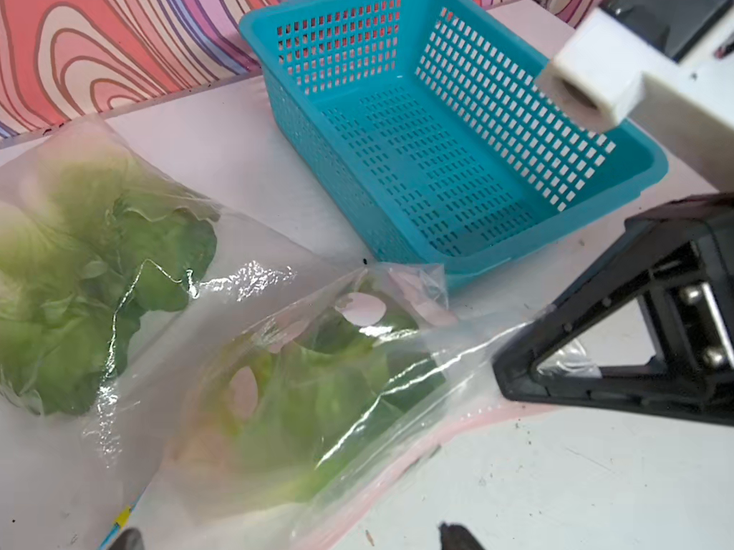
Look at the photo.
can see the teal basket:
yes
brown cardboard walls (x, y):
brown cardboard walls not visible
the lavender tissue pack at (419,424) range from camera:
can't see any lavender tissue pack
